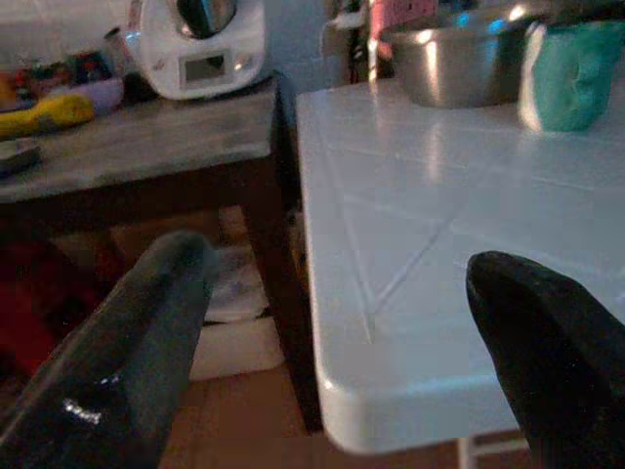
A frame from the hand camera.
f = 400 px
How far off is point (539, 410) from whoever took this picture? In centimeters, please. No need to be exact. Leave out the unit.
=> 7
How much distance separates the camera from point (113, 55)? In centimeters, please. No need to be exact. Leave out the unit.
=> 98
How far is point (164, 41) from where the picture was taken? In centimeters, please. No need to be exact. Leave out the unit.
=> 84
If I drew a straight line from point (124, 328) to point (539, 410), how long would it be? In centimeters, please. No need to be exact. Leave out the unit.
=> 7
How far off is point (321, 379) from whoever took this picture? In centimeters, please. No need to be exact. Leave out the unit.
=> 19
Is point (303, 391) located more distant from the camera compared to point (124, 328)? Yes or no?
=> yes
